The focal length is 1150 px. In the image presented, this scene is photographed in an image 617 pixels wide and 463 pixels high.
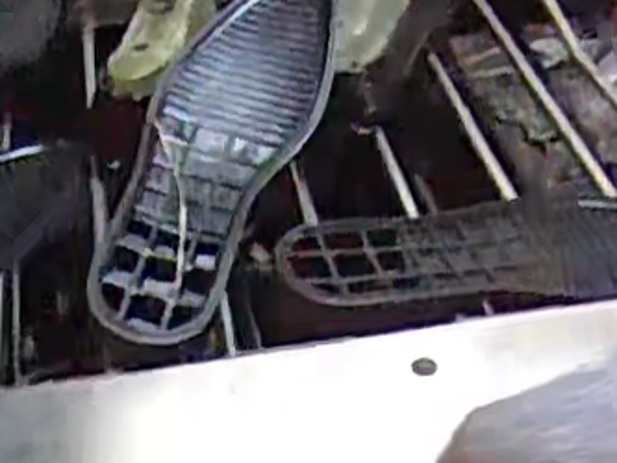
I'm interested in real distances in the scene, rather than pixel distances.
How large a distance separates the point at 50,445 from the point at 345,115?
345 millimetres

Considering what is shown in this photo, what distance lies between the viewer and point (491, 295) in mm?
681

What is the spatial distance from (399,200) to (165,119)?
24.2 centimetres

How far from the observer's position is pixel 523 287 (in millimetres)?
682

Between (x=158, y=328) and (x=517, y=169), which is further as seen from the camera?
(x=517, y=169)

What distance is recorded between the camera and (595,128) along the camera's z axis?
0.95 meters

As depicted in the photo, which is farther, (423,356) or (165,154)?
(165,154)

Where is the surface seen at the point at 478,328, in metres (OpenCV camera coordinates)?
(0.088, 0.050, 0.603)

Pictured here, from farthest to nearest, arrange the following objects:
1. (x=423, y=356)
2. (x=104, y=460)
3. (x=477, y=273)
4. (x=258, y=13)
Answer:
(x=258, y=13) > (x=477, y=273) > (x=423, y=356) > (x=104, y=460)

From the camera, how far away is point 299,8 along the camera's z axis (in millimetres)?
758

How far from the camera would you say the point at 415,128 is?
83.6cm

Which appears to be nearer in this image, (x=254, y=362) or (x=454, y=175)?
(x=254, y=362)

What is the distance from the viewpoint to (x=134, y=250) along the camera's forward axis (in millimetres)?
656

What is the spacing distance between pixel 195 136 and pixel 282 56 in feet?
0.28

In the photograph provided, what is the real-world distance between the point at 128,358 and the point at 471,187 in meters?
0.39

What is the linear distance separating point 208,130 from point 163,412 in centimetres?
21.8

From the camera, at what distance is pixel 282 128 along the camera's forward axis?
0.73 meters

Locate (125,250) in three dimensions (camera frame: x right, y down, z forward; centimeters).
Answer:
(-10.5, 1.1, 65.4)

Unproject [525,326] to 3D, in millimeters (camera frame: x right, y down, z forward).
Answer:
(111, 49, 600)

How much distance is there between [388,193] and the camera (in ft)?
2.89

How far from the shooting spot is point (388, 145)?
2.746 ft

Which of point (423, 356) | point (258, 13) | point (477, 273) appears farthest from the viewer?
point (258, 13)

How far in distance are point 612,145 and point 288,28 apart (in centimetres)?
32.5
